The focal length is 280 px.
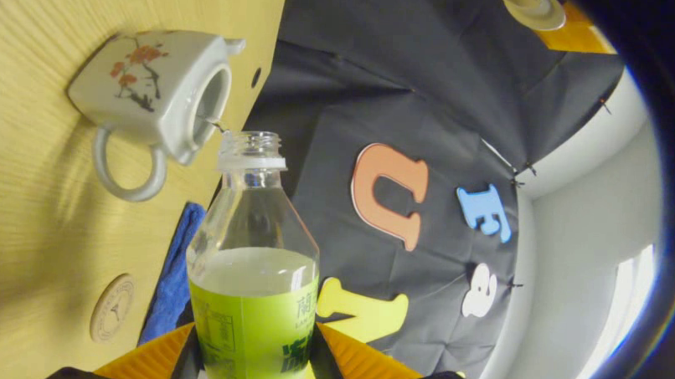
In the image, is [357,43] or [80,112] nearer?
[80,112]

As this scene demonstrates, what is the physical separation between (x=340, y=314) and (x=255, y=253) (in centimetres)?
65.5

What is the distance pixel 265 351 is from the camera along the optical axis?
92 mm

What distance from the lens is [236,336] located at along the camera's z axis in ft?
0.29

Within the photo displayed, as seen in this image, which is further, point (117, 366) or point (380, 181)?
point (380, 181)

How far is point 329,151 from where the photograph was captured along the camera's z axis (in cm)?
80.6

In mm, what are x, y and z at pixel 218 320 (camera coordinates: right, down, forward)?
(-46, 62, 90)

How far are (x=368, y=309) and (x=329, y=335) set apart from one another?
0.66 meters

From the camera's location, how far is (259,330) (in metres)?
0.09

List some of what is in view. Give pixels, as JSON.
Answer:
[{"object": "water bottle", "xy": [252, 295]}, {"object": "round coaster", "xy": [112, 308]}, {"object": "teapot", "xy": [154, 98]}, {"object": "blue cloth", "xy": [171, 277]}]

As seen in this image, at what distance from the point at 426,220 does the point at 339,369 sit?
89.8cm

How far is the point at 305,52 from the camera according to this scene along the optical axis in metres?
0.85

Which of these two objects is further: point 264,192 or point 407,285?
point 407,285

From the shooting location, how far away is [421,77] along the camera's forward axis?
94.4 cm

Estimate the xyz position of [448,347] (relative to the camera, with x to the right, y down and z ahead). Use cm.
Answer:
(49.4, 66.1, 81.6)

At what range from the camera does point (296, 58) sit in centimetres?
83.9

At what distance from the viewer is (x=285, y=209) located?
0.386 feet

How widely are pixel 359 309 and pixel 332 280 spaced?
13.4 centimetres
